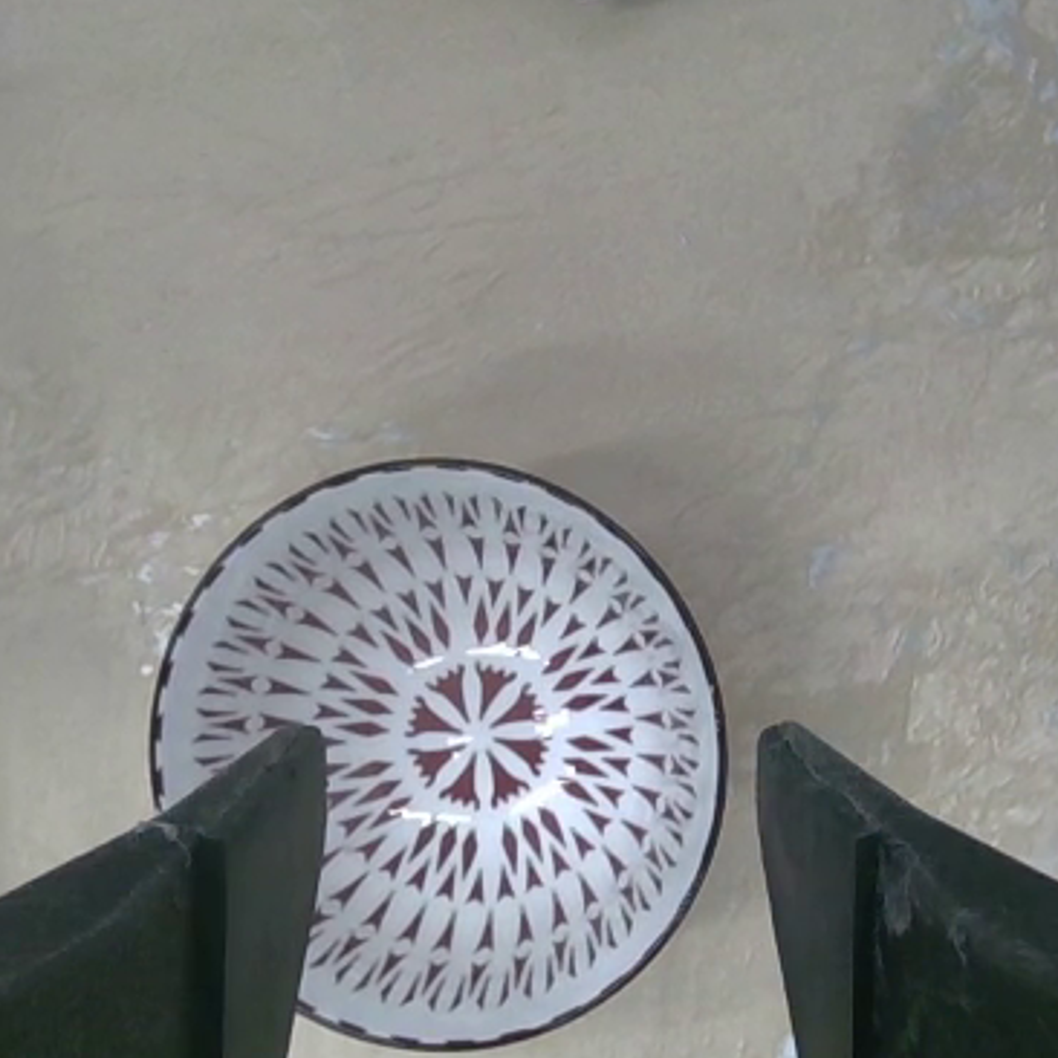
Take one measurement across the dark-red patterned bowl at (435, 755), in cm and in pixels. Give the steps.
True size ~ 11.4 cm
Opposite edges: (281, 506), (617, 987)
Size in the image = sqrt((617 - 281)**2 + (987 - 506)**2) = 587 px
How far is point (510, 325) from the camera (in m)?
0.278
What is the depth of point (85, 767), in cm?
29.3
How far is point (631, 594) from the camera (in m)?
0.227
